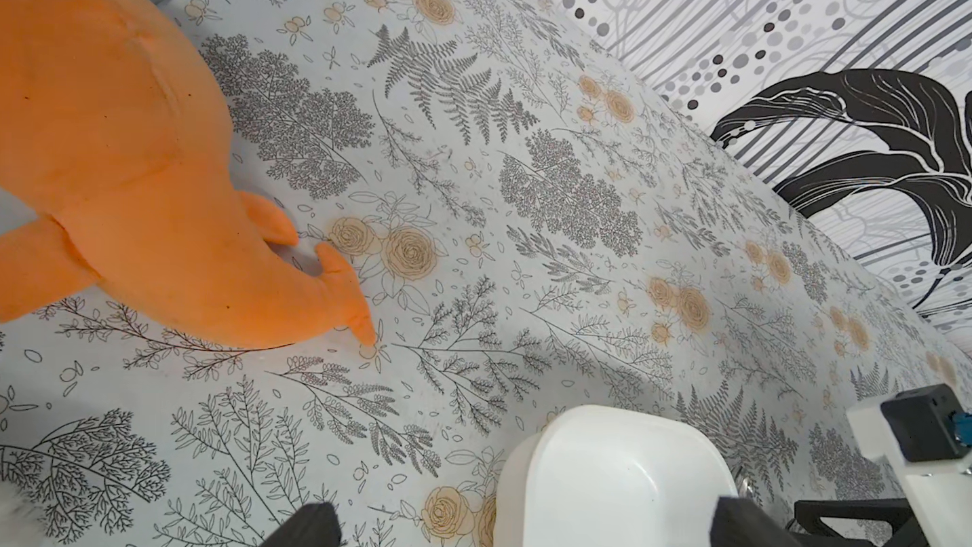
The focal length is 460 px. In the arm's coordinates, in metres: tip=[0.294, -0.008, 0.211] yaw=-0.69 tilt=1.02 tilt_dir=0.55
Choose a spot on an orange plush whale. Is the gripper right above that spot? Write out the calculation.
Orange plush whale: pixel (47, 77)
Where the gripper would land: (349, 511)
Offset right in the image ≈ -0.155 m
Offset up in the image ≈ 0.146 m
Image right, in the arm's axes = (cos(yaw), sin(yaw)) = (cos(-0.69), sin(-0.69)) = (0.771, -0.637)
Image up, in the arm's axes = (-sin(yaw), cos(yaw)) = (0.637, 0.771)
Move = offset right × image right + offset up × image up = -0.155 × (0.771, -0.637) + 0.146 × (0.637, 0.771) = (-0.027, 0.211) m
Goal = tip + move = (0.294, -0.008) + (-0.027, 0.211) = (0.267, 0.203) m
Length of the move = √((-0.027)² + 0.211²) = 0.213 m
Lined up (within 0.02 m)? 0.213 ≥ 0.02, so no
